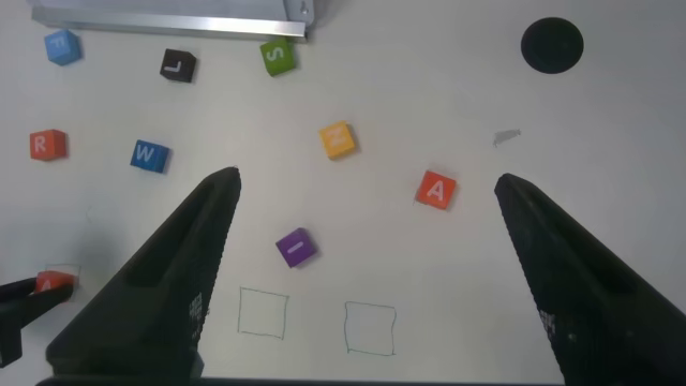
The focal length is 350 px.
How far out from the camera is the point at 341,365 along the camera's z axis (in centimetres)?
34.3

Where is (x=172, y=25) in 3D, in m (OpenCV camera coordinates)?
(-0.184, -0.188, 0.378)

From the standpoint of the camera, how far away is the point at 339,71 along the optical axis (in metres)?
0.371

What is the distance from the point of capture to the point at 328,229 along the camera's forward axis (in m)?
0.357

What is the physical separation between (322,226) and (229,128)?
0.148 meters

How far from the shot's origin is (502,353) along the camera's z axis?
0.328 m

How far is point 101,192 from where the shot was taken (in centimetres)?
39.0

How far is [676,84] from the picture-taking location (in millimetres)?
333

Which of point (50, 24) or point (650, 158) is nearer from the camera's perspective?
point (650, 158)

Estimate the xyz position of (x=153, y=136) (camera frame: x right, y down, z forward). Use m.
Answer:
(-0.209, -0.068, 0.389)

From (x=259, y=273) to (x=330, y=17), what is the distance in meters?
0.285

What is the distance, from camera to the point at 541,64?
34.7 centimetres

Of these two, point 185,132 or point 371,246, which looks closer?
point 371,246

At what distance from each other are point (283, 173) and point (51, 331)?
312 mm

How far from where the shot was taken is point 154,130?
0.389 m

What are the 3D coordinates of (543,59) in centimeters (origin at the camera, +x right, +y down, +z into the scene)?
(20.5, -13.8, 34.7)

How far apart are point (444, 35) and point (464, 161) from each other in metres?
0.134

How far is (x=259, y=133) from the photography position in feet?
1.229

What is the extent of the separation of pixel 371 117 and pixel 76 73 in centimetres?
35.3

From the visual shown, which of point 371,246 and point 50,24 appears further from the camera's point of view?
point 50,24

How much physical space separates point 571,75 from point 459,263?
0.218 meters
